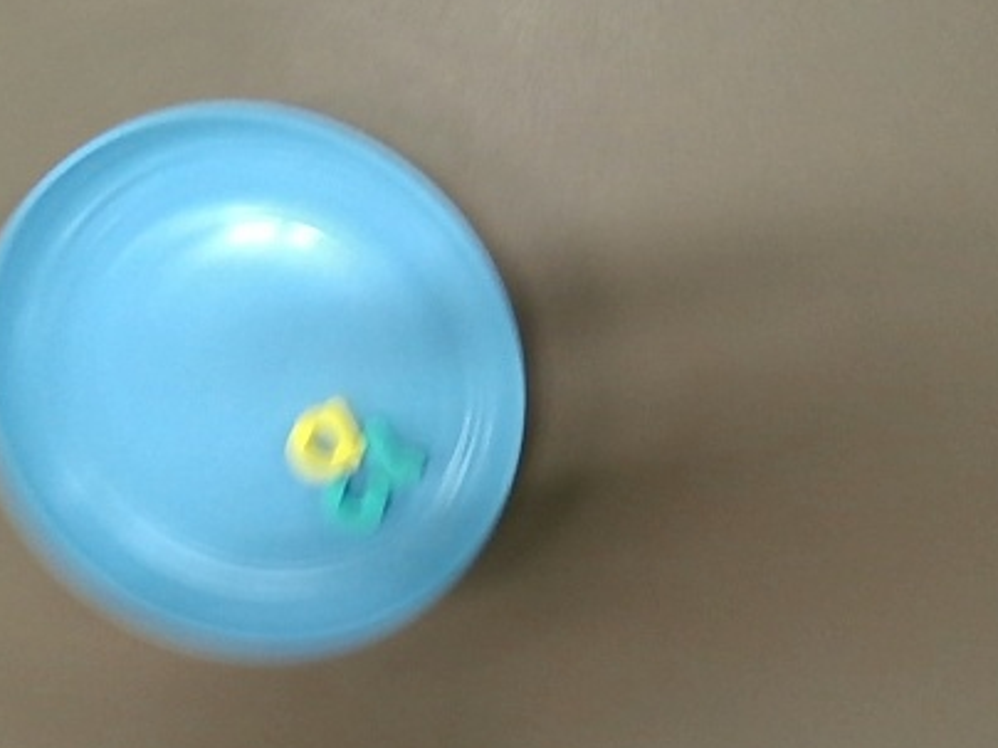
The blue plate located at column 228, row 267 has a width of 19.9 centimeters.
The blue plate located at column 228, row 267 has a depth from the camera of 34.1 centimeters.
